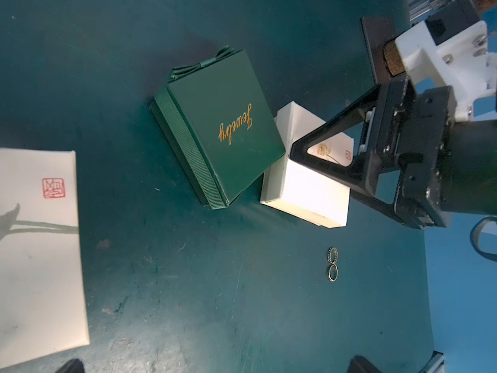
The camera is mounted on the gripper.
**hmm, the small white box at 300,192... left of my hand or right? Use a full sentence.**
Aligning the TCP with the small white box at 300,192 requires a shift to the right.

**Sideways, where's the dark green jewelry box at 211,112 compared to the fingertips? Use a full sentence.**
The lateral move that lines the hand up with the dark green jewelry box at 211,112 is 3 millimeters left.

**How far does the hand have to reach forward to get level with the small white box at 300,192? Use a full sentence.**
The forward distance from the fingertips along the gripper's pointing direction to the small white box at 300,192 is 152 millimeters.

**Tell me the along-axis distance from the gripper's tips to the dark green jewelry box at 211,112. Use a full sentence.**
Measured along the approach axis, the fingertips are short of the dark green jewelry box at 211,112 by 125 millimeters.

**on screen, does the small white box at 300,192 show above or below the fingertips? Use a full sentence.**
In the image, the small white box at 300,192 is above the fingertips.

